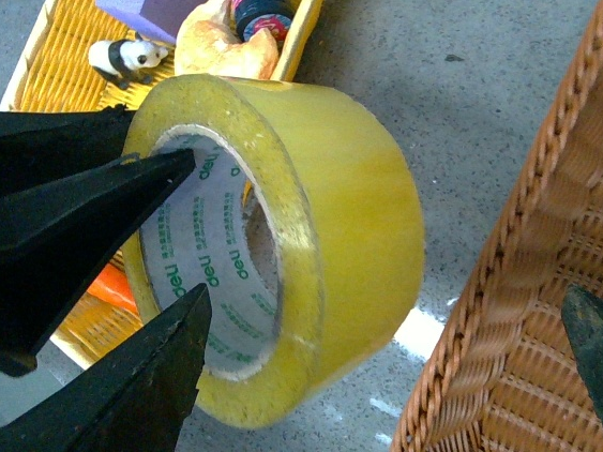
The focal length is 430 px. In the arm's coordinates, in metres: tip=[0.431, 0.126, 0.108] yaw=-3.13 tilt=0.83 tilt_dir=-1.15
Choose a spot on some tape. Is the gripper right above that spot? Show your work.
Tape: pixel (320, 206)
Going straight down, the gripper lands at: (403, 296)
Gap right in the picture ~ -0.012 m
Gap up in the picture ~ 0.022 m
Picture right, in the arm's axes = (cos(yaw), sin(yaw)) = (cos(-3.13), sin(-3.13)) = (-1.000, -0.012)
Picture up, in the arm's axes = (-sin(yaw), cos(yaw)) = (0.012, -1.000)
Move = gap right * picture right + gap up * picture up = -0.012 * (-1.000, -0.012) + 0.022 * (0.012, -1.000) = (0.012, -0.022) m
Goal = tip + move = (0.431, 0.126) + (0.012, -0.022) = (0.443, 0.104) m
Length of the move = sqrt(0.012**2 + (-0.022)**2) = 0.025 m
Lined up (within 0.02 m)? 0.025 >= 0.02, so no
